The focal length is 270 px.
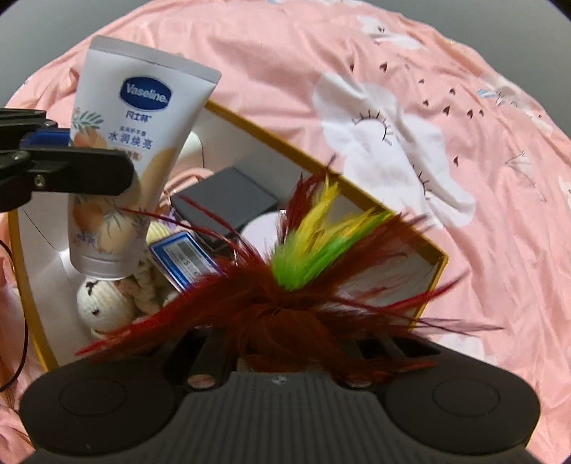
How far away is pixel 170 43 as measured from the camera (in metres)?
0.261

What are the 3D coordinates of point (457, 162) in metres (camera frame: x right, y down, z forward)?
(0.219, -0.098, 0.271)

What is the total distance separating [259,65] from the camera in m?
0.266

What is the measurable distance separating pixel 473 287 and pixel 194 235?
0.915 ft

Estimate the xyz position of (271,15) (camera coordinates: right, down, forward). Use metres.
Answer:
(-0.016, -0.323, 0.281)

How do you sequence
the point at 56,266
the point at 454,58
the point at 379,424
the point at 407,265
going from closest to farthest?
the point at 379,424 < the point at 407,265 < the point at 56,266 < the point at 454,58

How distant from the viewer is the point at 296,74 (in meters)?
0.264

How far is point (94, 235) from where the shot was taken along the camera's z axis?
0.089 metres

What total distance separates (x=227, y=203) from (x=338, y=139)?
14.3 centimetres

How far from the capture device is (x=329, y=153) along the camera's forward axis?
25.8 centimetres

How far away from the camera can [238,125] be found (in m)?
0.204

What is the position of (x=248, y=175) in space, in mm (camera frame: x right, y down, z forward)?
(-31, -60, 237)

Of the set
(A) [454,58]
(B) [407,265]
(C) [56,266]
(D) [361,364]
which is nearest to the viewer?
(D) [361,364]

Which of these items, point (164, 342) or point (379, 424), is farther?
point (164, 342)

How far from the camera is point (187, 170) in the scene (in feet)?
0.877

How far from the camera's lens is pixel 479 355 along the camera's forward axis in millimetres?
202

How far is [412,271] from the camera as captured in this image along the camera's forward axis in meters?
0.156

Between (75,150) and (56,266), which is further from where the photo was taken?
(56,266)

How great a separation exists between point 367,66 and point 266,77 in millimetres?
124

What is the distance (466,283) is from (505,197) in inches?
6.15

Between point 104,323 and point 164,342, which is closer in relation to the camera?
point 164,342

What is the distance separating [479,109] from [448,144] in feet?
0.328

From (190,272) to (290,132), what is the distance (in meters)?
0.174
